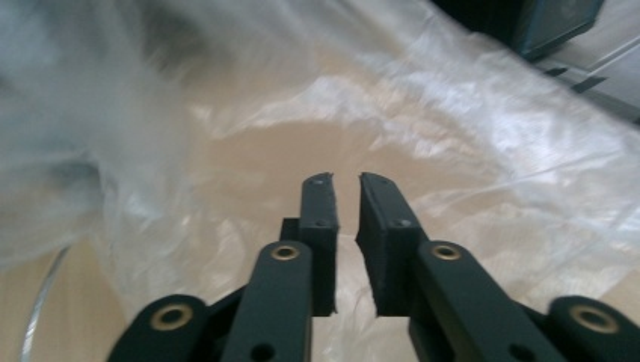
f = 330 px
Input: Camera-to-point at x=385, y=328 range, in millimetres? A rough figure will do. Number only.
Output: 235
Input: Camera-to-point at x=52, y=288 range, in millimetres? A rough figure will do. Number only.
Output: 299
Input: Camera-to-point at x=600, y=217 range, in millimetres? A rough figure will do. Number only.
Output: 271
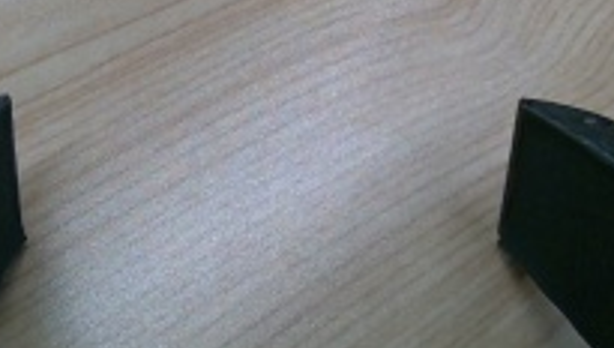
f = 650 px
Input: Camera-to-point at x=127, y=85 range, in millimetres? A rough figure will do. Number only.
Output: 111
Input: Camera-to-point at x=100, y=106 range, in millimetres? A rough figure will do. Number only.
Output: 108
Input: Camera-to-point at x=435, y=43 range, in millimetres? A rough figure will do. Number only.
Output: 123
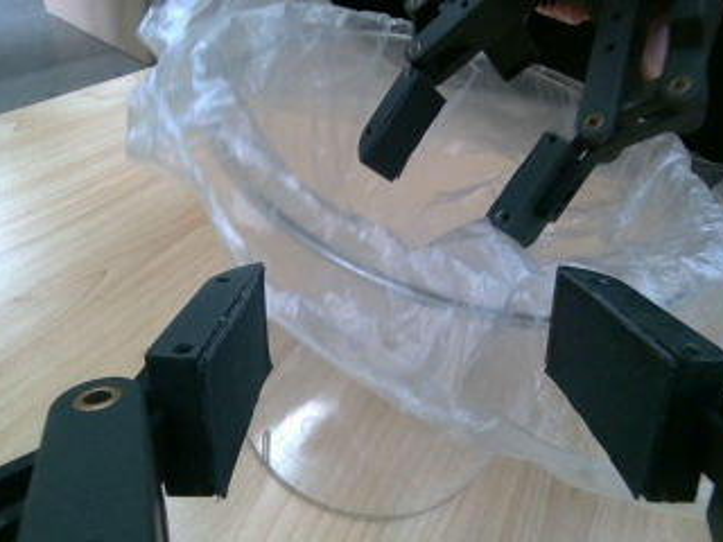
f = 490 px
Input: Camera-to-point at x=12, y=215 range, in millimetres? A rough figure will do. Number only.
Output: 306
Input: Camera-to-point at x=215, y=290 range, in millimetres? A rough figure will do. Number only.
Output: 90
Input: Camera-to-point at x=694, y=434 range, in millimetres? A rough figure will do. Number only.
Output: 68
